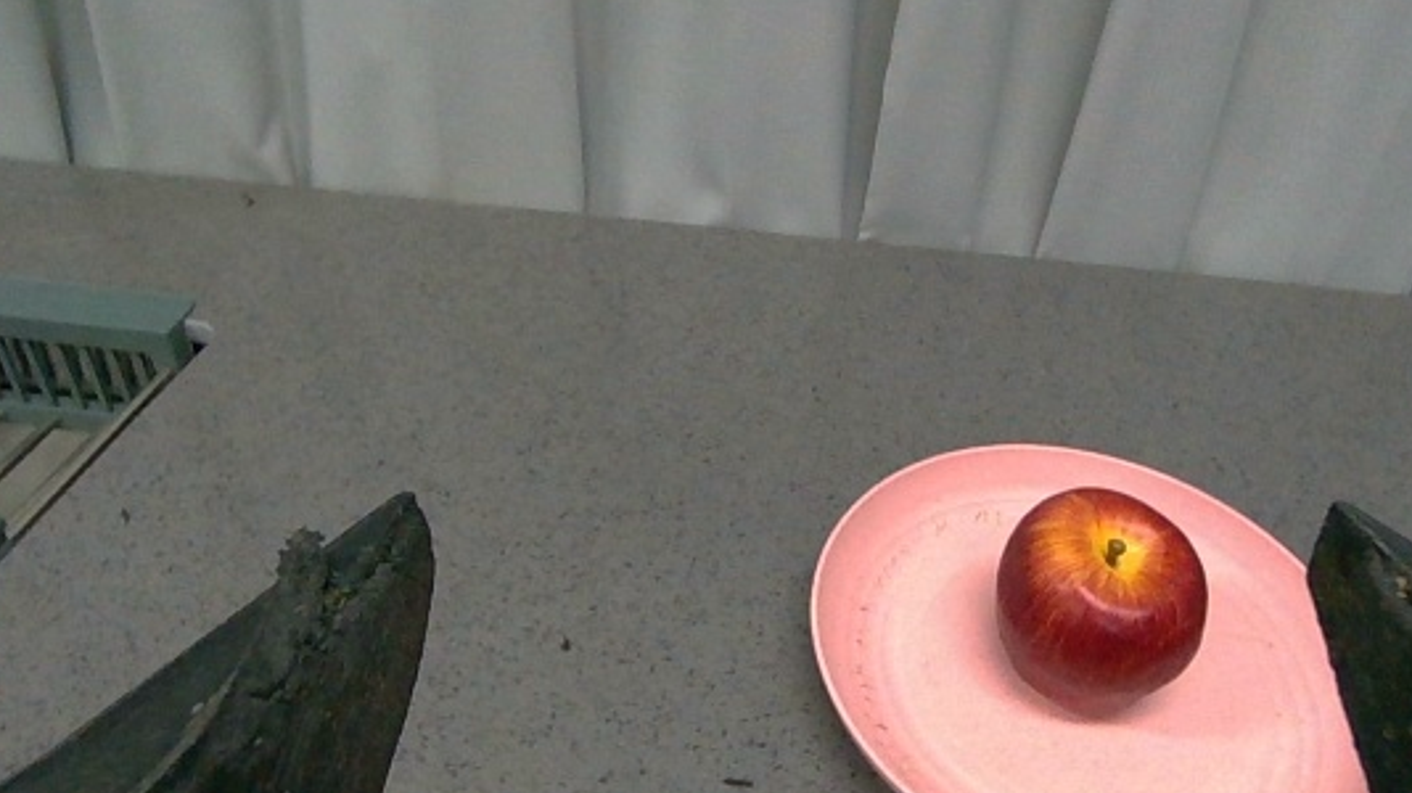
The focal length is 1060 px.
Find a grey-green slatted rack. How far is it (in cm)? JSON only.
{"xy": [27, 366], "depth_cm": 65.2}
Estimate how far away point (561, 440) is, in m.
0.55
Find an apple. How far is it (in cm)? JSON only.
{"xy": [1103, 598], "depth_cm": 38.2}
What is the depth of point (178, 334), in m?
0.63
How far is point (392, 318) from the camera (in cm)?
64.0
